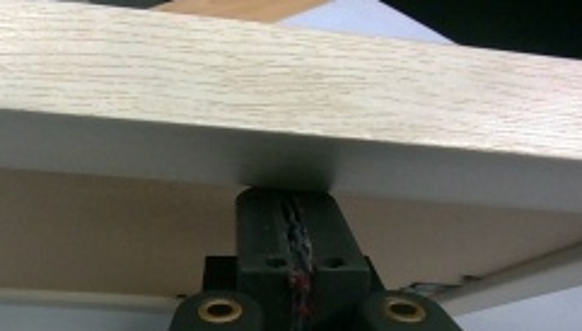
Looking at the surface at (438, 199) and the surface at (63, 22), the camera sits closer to the surface at (63, 22).
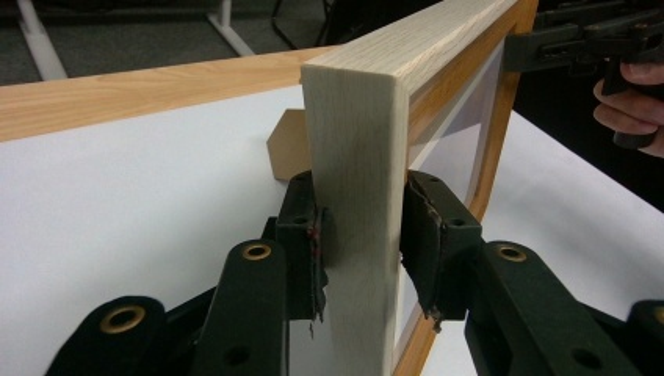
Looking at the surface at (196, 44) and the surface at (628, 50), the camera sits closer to the surface at (628, 50).
